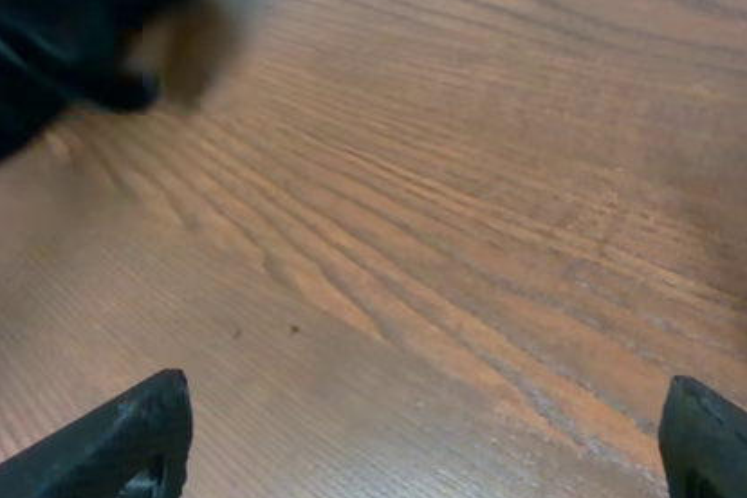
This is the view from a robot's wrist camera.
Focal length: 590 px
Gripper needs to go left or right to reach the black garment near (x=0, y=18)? From what I can see, left.
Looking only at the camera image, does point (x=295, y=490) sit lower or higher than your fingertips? Point (x=295, y=490) is lower in the camera image.
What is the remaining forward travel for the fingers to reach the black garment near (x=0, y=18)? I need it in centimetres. Looks like 33.0 cm.
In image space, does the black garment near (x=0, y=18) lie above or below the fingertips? The black garment near (x=0, y=18) appears above the fingertips in the picture.
